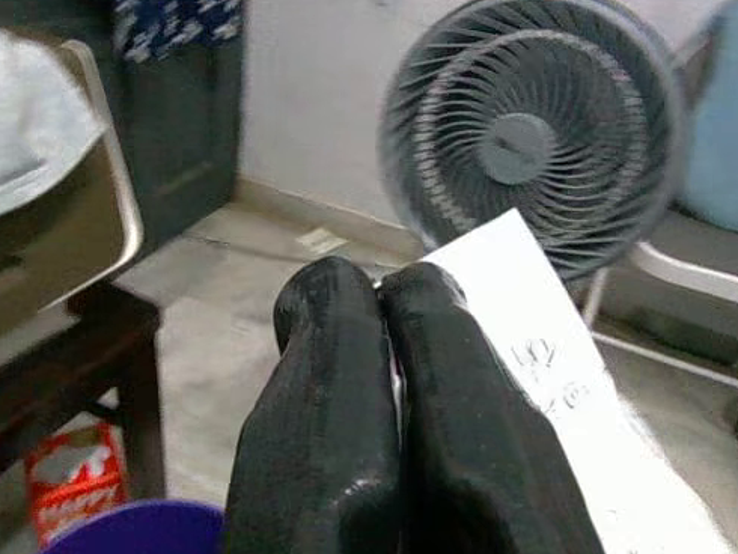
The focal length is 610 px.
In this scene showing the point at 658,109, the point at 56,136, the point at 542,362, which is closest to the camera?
the point at 542,362

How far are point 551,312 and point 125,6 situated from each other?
1.089m

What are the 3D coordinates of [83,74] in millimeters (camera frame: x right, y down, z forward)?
(-228, -161, 466)

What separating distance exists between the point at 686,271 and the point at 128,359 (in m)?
0.878

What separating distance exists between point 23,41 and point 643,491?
0.484m

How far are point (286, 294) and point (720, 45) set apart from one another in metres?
1.319

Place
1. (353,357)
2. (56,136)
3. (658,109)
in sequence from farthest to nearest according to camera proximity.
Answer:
(658,109), (56,136), (353,357)

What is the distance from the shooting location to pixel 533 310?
116mm

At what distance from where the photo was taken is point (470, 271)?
0.115 metres

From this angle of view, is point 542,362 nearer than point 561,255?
Yes

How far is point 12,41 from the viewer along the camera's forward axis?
0.413m

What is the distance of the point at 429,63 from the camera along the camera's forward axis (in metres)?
0.546

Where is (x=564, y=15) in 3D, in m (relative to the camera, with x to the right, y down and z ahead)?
(0.159, -0.214, 0.506)

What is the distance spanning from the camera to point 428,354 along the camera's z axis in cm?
7.1

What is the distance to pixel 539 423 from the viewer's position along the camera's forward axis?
0.065 metres

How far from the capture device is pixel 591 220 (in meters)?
0.547

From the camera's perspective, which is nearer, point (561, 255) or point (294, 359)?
point (294, 359)

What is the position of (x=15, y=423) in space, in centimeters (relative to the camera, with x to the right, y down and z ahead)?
(-29.9, 12.5, 49.7)

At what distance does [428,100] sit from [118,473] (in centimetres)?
64.2

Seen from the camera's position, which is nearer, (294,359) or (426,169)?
(294,359)

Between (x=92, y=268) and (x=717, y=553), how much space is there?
19.34 inches

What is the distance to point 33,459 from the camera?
2.656 feet

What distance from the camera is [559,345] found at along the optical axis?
0.379 ft
